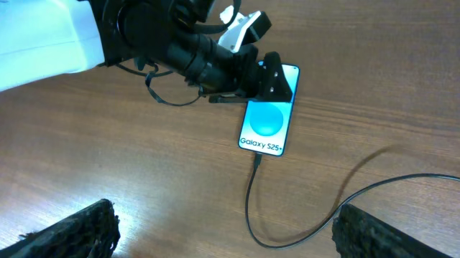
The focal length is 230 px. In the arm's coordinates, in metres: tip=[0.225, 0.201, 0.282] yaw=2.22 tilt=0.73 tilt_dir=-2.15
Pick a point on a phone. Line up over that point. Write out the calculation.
Phone: at (267, 117)
Spot straight below the gripper: (282, 194)
Gap right in the image ≈ -0.016 m
Gap up in the image ≈ 0.125 m
Image right, in the arm's axes = (cos(yaw), sin(yaw)) = (cos(2.22), sin(2.22)) = (-0.605, 0.797)
Image up, in the arm's axes = (-sin(yaw), cos(yaw)) = (-0.797, -0.605)
Move = gap right × image right + gap up × image up = -0.016 × (-0.605, 0.797) + 0.125 × (-0.797, -0.605) = (-0.090, -0.088) m
New position = tip + move = (0.225, 0.201) + (-0.090, -0.088) = (0.135, 0.113) m
Distance to move = √((-0.090)² + (-0.088)²) = 0.126 m
Lined up before moving (within 0.02 m)? 0.126 ≥ 0.02, so no
